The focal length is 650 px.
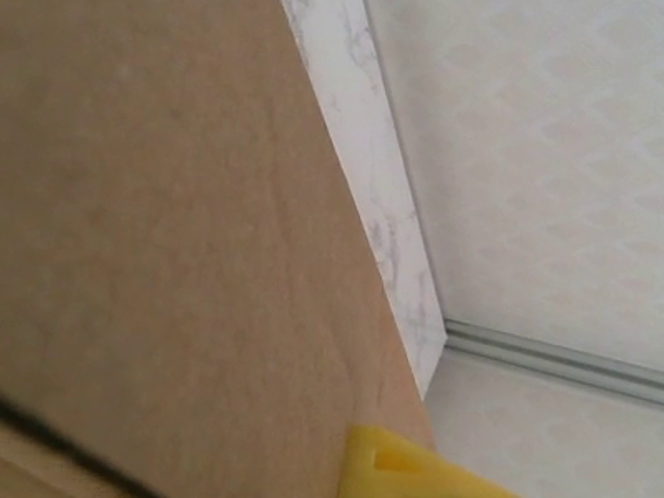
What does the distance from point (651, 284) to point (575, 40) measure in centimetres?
28.4

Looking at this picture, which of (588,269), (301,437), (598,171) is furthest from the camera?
(588,269)

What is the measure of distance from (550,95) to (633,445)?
0.455m

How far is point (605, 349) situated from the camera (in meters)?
0.742

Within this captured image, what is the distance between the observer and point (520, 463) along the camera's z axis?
740mm

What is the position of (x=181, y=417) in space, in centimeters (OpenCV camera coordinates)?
(-1.4, 1.5, 5.9)

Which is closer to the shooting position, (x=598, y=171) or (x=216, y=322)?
(x=216, y=322)

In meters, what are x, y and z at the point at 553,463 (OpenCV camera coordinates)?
(0.251, 0.244, 0.731)

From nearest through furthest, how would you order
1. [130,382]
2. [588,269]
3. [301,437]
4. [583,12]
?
[130,382] < [301,437] < [583,12] < [588,269]

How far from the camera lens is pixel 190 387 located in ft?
0.201

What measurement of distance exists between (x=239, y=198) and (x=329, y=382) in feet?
0.106

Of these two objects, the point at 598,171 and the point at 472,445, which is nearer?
the point at 598,171

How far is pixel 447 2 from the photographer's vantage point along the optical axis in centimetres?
43.7

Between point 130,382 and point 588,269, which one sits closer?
point 130,382

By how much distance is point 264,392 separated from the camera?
0.074 meters

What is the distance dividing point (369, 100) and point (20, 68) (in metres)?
0.424

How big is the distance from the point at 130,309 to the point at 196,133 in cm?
2.3

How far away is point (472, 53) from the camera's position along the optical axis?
0.465 metres

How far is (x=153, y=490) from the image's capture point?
0.179ft

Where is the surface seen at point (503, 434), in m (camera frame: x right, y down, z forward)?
(0.203, 0.219, 0.764)

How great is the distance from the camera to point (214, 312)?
68mm

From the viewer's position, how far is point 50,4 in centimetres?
5.3
